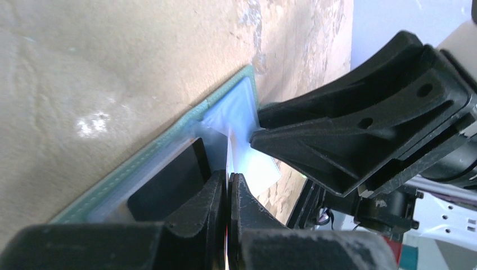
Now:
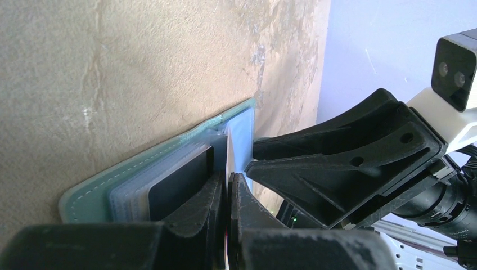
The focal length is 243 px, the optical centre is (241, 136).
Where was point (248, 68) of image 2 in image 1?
[238, 31]
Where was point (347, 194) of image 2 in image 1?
[361, 161]
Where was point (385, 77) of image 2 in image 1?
[434, 12]
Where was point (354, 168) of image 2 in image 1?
[362, 131]
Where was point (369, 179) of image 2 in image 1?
[383, 141]
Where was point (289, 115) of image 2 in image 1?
[309, 74]
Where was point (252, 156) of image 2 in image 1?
[258, 126]
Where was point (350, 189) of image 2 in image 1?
[364, 155]
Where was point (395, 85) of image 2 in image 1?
[449, 19]
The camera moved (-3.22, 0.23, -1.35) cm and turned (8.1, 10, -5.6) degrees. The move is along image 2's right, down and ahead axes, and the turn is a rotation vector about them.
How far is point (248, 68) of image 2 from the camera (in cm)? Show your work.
Same point in image 1: (238, 31)
Lens distortion: small
Without the rotation = (238, 31) rotated by (-8.1, -10, 5.6) degrees = (205, 67)
Disparity in x = 205 − 248 = -43 px
Pixels from centre = 205 − 241 = -36 px
Depth = (focal length × move right − pixels from centre × move ahead) ÷ disparity = (243 × (-3.22) − (-36) × (-1.35)) ÷ (-43) = (-782.46 − 48.6) ÷ (-43) = -831.06 ÷ (-43) = 19.3 cm
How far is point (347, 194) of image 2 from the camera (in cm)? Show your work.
Same point in image 1: (361, 161)
Lens distortion: small
Without the rotation = (361, 161) rotated by (-8.1, -10, 5.6) degrees = (310, 203)
Disparity in x = 310 − 347 = -37 px
Pixels from centre = 310 − 241 = 69 px
Depth = (focal length × move right − pixels from centre × move ahead) ÷ disparity = (243 × (-3.22) − 69 × (-1.35)) ÷ (-37) = (-782.46 − (-93.15)) ÷ (-37) = -689.31 ÷ (-37) = 18.6 cm
